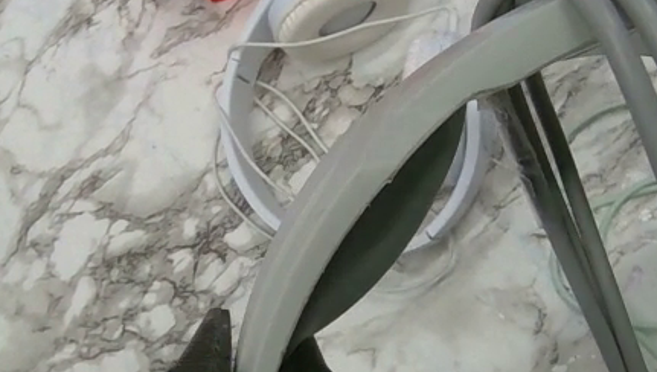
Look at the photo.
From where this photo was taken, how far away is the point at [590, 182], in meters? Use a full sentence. Relative to the camera, the point at [590, 182] sits at a depth of 0.400m.
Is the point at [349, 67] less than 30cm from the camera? no
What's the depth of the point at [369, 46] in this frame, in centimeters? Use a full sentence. From the viewpoint of this photo, the point at [369, 46] is 47.0cm away.
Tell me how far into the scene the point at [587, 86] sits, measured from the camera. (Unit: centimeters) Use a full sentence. The point at [587, 86] lies at roughly 41.6cm from the camera.
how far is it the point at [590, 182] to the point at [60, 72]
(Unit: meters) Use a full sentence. The segment joining the point at [590, 182] and the point at [60, 72] has a length of 0.419m.
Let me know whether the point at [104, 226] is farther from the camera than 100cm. no
